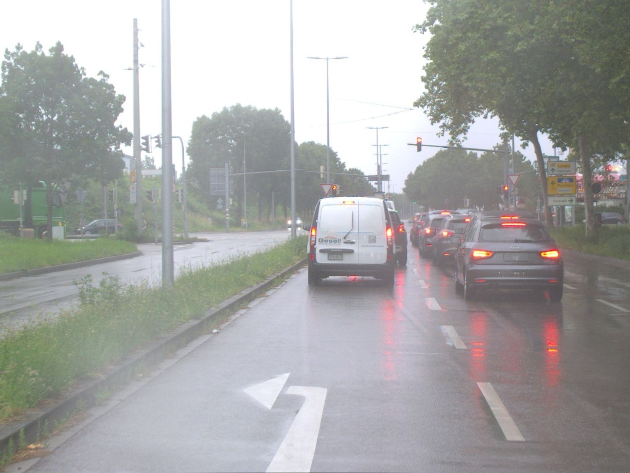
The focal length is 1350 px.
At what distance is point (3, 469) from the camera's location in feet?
24.7

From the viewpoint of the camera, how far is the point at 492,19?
43452mm

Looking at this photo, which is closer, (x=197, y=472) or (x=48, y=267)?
(x=197, y=472)

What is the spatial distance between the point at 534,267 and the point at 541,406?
1243 centimetres

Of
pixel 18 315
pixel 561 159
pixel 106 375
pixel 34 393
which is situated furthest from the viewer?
pixel 561 159

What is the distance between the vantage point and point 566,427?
9.66 m

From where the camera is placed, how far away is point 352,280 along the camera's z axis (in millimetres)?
26712

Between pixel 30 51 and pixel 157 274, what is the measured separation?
142 feet

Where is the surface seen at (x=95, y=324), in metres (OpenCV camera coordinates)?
(-2.08, 0.82, 12.72)

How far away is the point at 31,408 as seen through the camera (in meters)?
8.74

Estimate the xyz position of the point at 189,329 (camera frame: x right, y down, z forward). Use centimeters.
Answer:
(-141, 104, 1516)

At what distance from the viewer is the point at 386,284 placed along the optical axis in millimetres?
26802

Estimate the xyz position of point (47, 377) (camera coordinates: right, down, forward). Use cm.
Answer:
(-176, 92, 885)

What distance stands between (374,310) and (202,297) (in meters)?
8.80

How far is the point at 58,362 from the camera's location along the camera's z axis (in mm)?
9420

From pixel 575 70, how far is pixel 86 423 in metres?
39.6

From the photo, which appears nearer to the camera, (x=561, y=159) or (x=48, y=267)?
(x=48, y=267)

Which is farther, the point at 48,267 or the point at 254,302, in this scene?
the point at 48,267

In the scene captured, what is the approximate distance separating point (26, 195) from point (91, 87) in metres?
15.3

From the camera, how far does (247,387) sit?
11254mm

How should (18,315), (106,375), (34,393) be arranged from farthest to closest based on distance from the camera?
(18,315) > (106,375) > (34,393)

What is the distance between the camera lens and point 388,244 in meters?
26.5

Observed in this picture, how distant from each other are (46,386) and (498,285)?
14.6 meters
